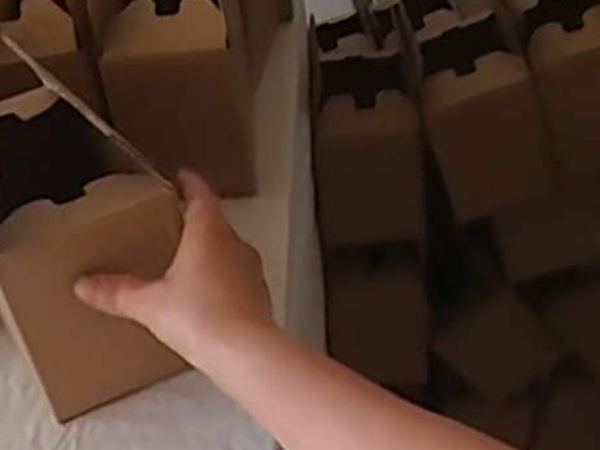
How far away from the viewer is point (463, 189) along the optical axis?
1.18m

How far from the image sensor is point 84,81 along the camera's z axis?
2.399ft

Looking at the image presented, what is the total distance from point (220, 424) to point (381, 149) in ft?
1.95

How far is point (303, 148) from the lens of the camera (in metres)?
1.04

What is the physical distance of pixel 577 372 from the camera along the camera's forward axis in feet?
4.14

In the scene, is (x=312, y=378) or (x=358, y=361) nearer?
(x=312, y=378)

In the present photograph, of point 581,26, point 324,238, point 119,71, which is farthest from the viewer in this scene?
point 324,238

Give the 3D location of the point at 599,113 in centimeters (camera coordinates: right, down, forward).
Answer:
(35.8, -13.4, 107.0)

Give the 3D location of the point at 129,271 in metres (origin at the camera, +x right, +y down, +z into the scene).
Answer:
(-0.098, 0.027, 0.517)

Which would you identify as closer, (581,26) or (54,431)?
(54,431)

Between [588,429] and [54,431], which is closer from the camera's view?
[54,431]

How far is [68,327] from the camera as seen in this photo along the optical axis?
0.53m

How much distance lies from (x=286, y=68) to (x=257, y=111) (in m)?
0.15

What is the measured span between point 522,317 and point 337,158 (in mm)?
340

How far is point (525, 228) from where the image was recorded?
1175 mm

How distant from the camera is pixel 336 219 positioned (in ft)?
3.79

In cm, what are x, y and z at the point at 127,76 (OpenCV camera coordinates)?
(-13.5, -11.7, 70.9)

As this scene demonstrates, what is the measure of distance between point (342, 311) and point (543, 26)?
44.6 cm

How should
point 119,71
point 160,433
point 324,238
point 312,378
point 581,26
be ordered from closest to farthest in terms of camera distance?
point 312,378
point 160,433
point 119,71
point 581,26
point 324,238

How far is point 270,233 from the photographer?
0.74 metres

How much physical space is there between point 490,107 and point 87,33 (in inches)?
22.00

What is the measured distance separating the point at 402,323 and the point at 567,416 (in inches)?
11.74

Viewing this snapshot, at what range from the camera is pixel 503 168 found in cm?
113.6
